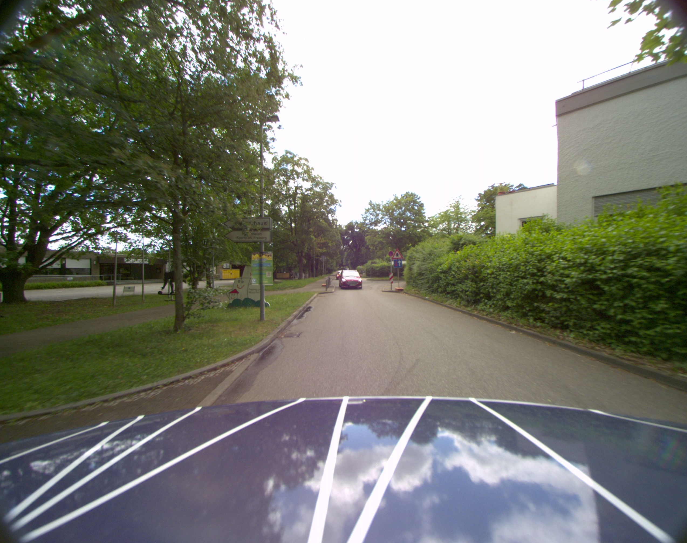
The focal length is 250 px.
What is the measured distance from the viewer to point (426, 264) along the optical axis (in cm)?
1333

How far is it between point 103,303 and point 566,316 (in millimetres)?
21732

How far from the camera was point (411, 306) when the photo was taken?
35.2 feet

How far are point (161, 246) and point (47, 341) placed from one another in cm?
1805

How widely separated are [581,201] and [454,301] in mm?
6292

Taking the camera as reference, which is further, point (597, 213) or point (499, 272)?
point (597, 213)

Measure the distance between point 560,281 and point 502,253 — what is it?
2617 millimetres

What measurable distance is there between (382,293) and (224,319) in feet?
36.6

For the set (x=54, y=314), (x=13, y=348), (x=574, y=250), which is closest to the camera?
(x=574, y=250)

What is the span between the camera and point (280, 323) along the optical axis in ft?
24.9

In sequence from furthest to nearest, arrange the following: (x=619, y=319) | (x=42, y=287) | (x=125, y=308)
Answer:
(x=42, y=287) → (x=125, y=308) → (x=619, y=319)

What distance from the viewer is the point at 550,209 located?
40.9 feet

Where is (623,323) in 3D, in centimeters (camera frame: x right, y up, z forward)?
(444, -82, 383)

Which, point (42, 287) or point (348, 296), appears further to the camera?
point (42, 287)

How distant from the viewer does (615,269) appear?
404 centimetres

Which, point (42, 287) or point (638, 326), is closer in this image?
point (638, 326)

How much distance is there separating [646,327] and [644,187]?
28.8ft

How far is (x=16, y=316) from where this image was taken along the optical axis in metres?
10.7

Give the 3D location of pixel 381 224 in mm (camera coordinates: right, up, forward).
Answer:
(6020, 7331, 38734)

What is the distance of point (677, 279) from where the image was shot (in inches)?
129

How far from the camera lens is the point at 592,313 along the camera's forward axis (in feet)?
14.3

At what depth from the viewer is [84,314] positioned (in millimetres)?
11089

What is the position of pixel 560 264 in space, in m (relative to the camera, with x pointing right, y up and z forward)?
(4.73, 0.16, 5.27)
